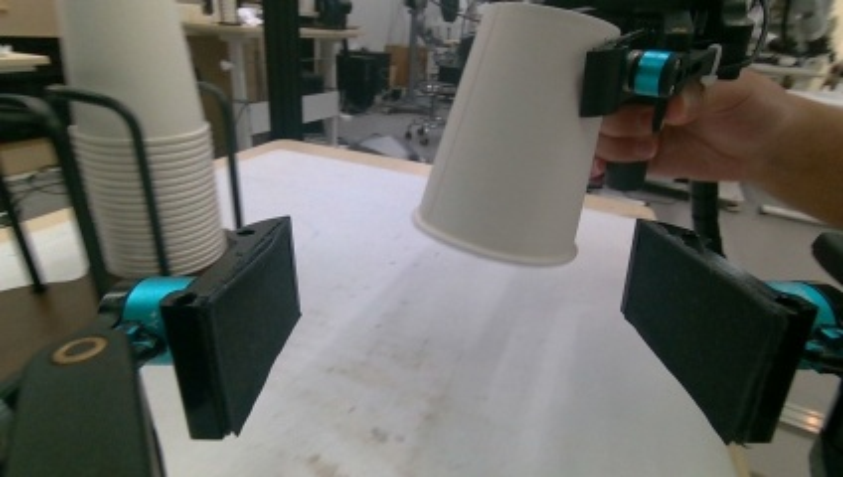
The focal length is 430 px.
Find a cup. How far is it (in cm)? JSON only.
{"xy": [500, 209], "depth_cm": 16.3}
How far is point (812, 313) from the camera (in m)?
0.061
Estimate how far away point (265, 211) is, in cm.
42.5
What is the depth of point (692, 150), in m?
0.255
